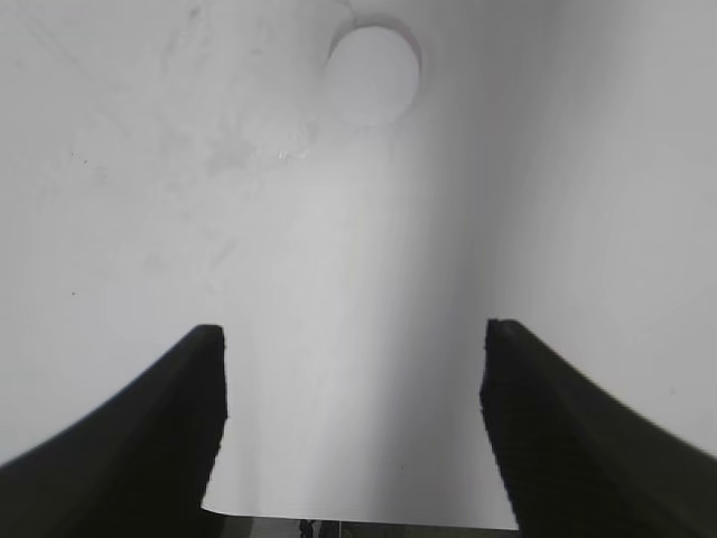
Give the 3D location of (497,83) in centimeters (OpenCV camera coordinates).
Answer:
(5.6, -6.8, 22.8)

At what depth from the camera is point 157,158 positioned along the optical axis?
0.250 meters

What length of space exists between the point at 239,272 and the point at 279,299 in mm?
24

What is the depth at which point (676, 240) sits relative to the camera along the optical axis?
0.816 ft

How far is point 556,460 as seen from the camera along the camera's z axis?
0.275 ft

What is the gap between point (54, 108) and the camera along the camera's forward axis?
244mm

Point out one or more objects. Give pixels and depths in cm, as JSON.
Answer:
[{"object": "cap", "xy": [374, 76], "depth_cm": 23.0}]

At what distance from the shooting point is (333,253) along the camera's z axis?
26.2 centimetres

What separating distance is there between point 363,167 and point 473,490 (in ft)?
0.644

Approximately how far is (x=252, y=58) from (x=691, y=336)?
241mm

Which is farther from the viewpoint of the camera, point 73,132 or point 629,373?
point 629,373

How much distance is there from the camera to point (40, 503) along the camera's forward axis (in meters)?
0.061

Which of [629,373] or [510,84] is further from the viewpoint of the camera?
[629,373]

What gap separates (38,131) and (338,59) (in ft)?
0.457

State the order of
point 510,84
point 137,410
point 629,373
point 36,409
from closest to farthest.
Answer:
1. point 137,410
2. point 510,84
3. point 629,373
4. point 36,409

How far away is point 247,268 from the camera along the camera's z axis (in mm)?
268

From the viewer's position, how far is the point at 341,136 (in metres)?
0.240

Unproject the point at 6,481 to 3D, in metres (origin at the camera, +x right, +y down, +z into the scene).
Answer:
(-0.043, 0.028, 0.067)
